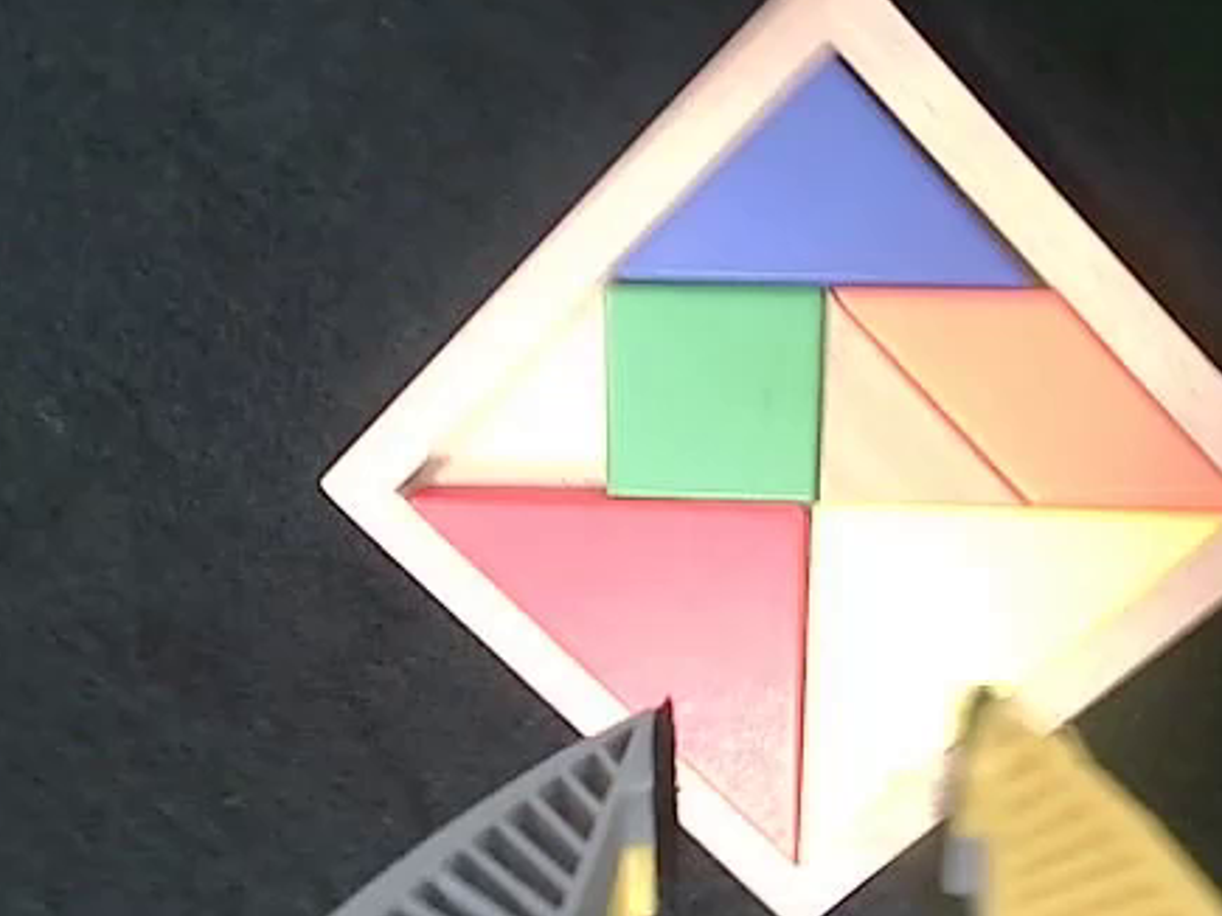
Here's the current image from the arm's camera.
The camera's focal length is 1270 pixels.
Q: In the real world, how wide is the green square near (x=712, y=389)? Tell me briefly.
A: In reality, the green square near (x=712, y=389) is 3.5 cm wide.
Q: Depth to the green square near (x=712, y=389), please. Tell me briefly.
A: The camera is separated from the green square near (x=712, y=389) by 21.1 cm.
